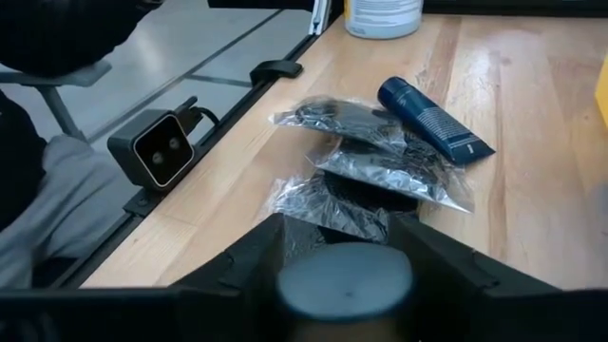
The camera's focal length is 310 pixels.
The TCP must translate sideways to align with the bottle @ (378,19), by 8.4cm to the right.
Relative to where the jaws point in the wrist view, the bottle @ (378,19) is 10.3cm up.
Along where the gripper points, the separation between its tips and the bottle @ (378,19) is 34.4cm.
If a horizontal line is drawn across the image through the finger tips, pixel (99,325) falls below it.
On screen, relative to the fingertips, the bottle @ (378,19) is higher.
